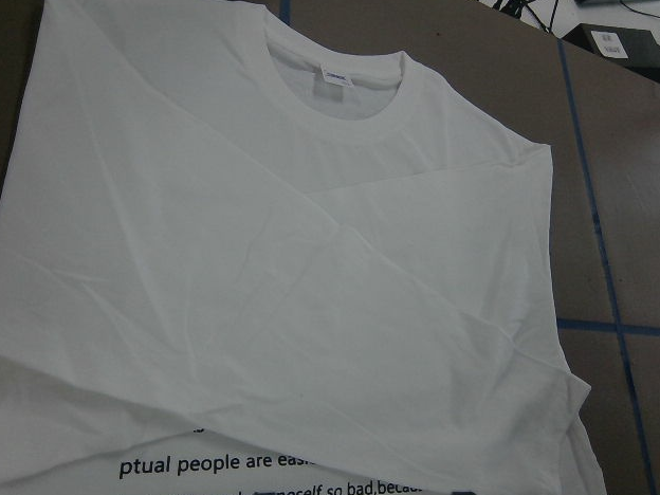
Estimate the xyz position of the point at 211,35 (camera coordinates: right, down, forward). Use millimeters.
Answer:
(-101, -180, 417)

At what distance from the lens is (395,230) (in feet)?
1.440

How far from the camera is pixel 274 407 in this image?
0.338 metres

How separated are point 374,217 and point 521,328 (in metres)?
0.177

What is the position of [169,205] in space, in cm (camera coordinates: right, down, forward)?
(-11.5, -3.0, 35.3)

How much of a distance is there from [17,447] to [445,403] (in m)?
0.299

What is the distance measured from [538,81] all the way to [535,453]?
1.462ft

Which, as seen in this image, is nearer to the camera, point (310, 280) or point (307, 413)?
point (307, 413)

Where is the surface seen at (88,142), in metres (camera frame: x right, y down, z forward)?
(-0.168, -0.073, 0.341)

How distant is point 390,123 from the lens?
481mm

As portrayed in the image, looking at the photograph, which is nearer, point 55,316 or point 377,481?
point 55,316

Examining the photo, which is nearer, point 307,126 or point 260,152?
point 260,152

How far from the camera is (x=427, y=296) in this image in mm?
430

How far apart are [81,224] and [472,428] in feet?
1.101

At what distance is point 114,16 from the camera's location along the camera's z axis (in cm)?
38.2

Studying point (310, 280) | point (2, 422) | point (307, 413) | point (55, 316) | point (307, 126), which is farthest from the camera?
point (307, 126)

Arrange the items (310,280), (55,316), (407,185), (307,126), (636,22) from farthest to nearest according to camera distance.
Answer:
(636,22) > (407,185) > (307,126) > (310,280) > (55,316)

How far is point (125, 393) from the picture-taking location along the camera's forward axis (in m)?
0.300

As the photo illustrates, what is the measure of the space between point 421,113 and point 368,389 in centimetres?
28.5

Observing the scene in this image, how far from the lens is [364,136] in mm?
460

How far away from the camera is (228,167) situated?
1.263ft

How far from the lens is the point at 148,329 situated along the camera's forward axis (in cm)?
31.8

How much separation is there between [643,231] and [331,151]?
0.446 m
